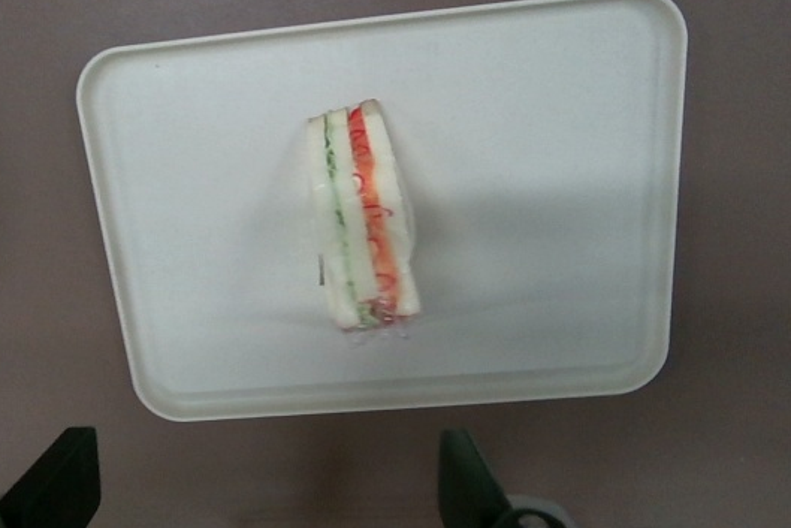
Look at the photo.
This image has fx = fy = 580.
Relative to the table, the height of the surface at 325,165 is 1.3 inches.
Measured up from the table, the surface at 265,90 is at 0.0 inches.
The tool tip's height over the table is 9.6 inches.
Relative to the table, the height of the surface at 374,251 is 3.2 inches.
